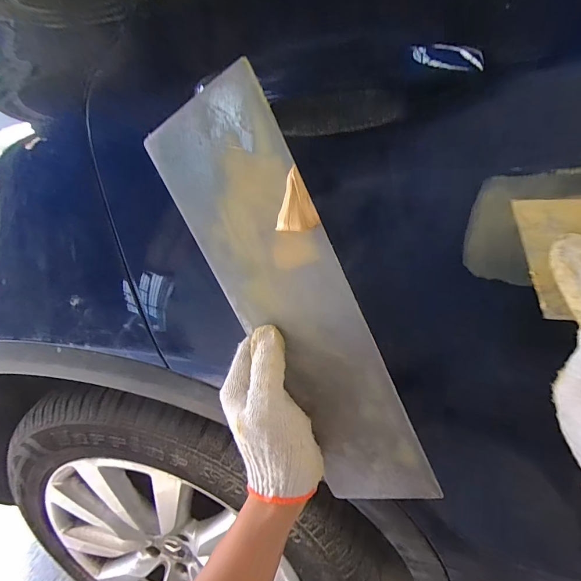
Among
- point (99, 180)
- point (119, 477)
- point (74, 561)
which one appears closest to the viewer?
point (99, 180)

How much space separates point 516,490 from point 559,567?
91 mm

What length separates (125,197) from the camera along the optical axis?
0.367 meters

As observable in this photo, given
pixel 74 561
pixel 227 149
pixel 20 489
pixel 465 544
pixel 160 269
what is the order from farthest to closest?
pixel 74 561 > pixel 20 489 > pixel 465 544 > pixel 160 269 > pixel 227 149

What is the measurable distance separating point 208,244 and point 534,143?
0.239 metres

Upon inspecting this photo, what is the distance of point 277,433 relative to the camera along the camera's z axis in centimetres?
23.6

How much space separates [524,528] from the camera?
1.477 ft

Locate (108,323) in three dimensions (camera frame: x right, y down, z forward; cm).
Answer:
(-19.2, 3.5, 36.3)

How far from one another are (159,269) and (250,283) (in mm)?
170

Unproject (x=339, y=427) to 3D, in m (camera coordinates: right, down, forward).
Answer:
(0.041, 0.115, 0.287)

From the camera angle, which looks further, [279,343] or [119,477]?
[119,477]

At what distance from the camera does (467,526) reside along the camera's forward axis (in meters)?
0.468

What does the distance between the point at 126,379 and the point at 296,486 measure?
0.232 metres

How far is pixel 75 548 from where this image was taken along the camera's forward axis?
0.691 meters

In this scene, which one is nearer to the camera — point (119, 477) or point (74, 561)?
point (119, 477)

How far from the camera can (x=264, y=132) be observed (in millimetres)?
213

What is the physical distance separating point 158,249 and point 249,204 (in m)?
0.201

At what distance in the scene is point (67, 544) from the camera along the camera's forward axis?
682mm

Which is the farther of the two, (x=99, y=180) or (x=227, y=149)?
(x=99, y=180)

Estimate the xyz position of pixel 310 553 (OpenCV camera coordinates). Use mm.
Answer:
(28, 367, 478)

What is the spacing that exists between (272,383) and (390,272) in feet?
0.418

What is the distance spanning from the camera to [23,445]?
22.43 inches

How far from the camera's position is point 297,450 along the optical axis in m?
0.240
